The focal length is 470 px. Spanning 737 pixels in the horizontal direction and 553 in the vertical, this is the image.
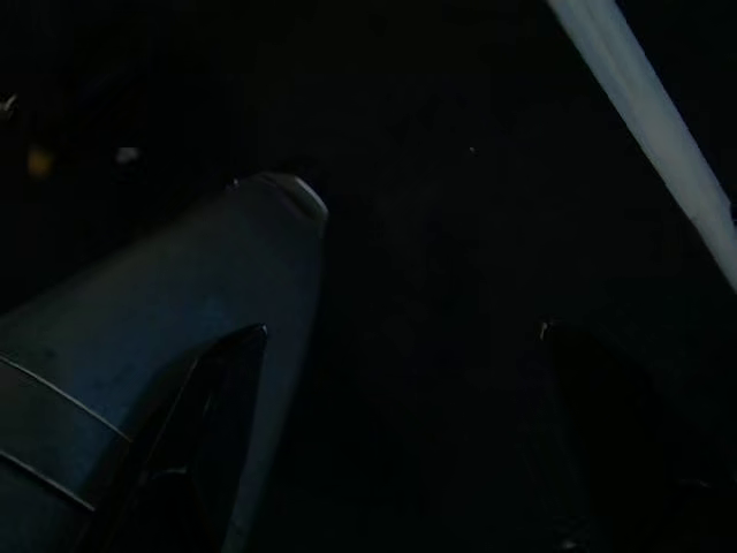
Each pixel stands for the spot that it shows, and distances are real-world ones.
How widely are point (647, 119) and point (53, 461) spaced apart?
59.8 cm

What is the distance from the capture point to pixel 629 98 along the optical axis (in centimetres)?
50.6

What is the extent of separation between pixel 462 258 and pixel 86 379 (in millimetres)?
487

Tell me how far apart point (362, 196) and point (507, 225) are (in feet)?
0.56

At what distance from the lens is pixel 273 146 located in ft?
1.67

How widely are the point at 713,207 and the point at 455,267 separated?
0.30 metres

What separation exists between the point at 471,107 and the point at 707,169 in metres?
0.28

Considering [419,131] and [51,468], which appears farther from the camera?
[419,131]

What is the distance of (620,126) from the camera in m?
0.52

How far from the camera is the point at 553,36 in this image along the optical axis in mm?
489

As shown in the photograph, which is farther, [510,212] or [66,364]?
[510,212]

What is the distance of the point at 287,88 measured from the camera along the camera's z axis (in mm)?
498

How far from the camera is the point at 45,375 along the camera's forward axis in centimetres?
9.0

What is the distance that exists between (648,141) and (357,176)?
1.070ft

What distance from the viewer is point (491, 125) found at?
1.686ft

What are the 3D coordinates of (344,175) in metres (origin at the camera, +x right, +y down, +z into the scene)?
(-0.027, -0.106, 0.521)

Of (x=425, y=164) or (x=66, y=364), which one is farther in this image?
(x=425, y=164)

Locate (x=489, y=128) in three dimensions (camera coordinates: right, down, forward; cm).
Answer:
(13.4, -15.8, 51.5)

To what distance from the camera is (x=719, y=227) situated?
537 millimetres

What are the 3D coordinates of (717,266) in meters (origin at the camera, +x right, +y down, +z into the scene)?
(0.420, -0.005, 0.559)

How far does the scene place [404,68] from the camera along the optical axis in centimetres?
49.7
